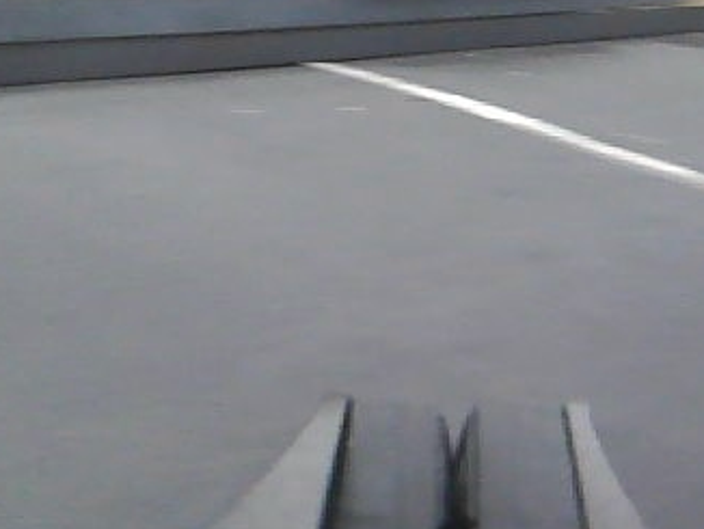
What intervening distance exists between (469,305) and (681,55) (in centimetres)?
86.8

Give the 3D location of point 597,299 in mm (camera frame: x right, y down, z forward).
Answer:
(132, 18, 565)

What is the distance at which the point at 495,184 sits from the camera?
0.76 metres

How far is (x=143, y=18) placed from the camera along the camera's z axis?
1033 millimetres

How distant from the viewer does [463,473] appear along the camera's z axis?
0.11 m

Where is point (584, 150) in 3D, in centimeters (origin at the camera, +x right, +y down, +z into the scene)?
(18.9, -9.4, 85.0)

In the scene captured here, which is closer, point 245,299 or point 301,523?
point 301,523

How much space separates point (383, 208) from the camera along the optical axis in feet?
2.29

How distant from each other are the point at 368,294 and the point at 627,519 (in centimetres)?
46.2

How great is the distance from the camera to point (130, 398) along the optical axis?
0.46 m

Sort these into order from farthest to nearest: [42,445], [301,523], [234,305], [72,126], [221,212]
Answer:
1. [72,126]
2. [221,212]
3. [234,305]
4. [42,445]
5. [301,523]

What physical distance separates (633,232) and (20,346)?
0.38 meters

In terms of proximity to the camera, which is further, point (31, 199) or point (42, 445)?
point (31, 199)

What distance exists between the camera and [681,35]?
56.99 inches

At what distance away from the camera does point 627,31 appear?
140.6 centimetres

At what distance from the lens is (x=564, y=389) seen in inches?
18.39

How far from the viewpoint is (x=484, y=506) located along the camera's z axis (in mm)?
101

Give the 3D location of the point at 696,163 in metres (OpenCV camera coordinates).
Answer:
(0.274, -0.081, 0.826)

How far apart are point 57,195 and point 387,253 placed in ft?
0.75

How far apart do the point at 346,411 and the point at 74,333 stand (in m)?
0.41

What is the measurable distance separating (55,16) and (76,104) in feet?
0.34

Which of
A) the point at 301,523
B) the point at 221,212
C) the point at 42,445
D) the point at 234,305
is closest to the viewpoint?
the point at 301,523

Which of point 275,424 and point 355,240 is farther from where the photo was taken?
point 355,240
